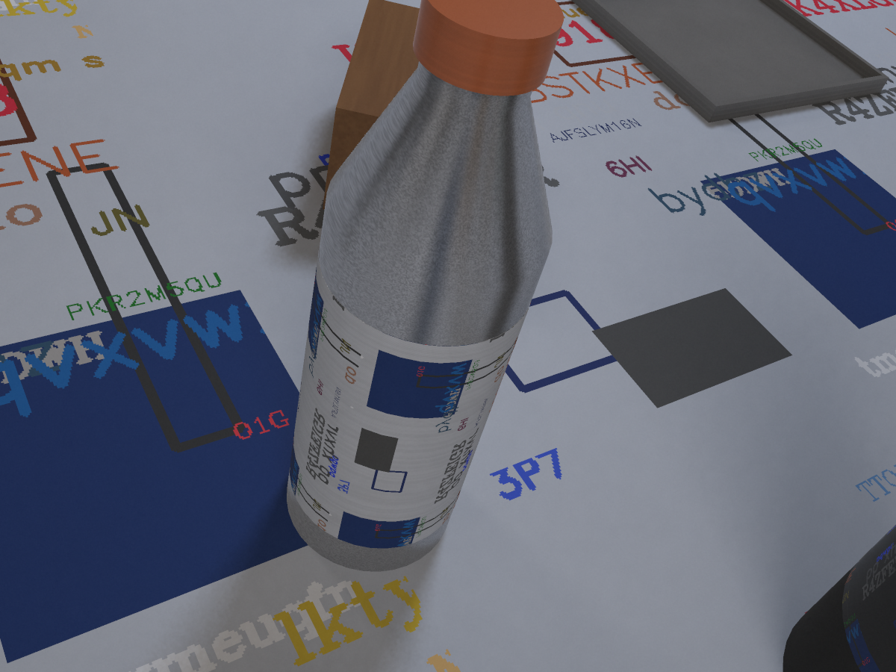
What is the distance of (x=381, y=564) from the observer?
0.299 metres

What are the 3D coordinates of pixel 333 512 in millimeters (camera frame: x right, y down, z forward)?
(-35, 55, 282)

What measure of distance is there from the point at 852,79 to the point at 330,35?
14.24 inches

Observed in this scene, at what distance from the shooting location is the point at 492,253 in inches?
8.25

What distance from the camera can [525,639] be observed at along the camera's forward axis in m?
0.296

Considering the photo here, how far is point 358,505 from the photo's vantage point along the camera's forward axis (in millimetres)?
275

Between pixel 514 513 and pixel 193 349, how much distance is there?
137mm

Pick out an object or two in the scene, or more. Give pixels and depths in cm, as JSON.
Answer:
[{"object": "bottle", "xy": [422, 286], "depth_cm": 20.9}]

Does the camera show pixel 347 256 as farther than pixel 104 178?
No

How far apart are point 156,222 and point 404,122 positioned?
226 mm

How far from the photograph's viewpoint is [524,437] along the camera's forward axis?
0.355 m

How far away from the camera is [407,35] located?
440 millimetres

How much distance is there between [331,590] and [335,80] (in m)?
0.306

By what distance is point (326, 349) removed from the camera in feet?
0.792

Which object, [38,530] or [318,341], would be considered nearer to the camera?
[318,341]

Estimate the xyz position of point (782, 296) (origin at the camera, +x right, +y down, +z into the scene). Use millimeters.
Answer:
(165, -19, 450)

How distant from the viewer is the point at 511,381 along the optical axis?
374 mm
